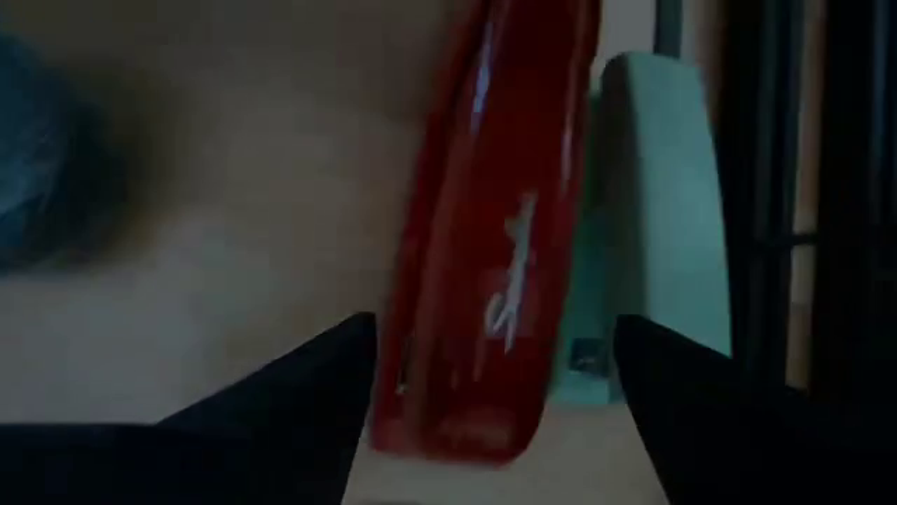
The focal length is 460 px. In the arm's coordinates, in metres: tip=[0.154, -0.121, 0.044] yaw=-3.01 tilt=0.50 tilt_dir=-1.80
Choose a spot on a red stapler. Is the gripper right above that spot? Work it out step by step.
Red stapler: pixel (489, 267)
Going straight down, the gripper lands at: (491, 330)
Offset right in the image ≈ -0.001 m
Offset up in the image ≈ 0.015 m
Image right, in the arm's axes = (cos(yaw), sin(yaw)) = (cos(-3.01), sin(-3.01)) = (-0.991, -0.131)
Image up, in the arm's axes = (-sin(yaw), cos(yaw)) = (0.131, -0.991)
Move = offset right × image right + offset up × image up = -0.001 × (-0.991, -0.131) + 0.015 × (0.131, -0.991) = (0.003, -0.015) m
Goal = tip + move = (0.154, -0.121) + (0.003, -0.015) = (0.157, -0.136) m
Length of the move = √(0.003² + (-0.015)²) = 0.015 m
Lined up (within 0.02 m)? 0.015 < 0.02, so yes
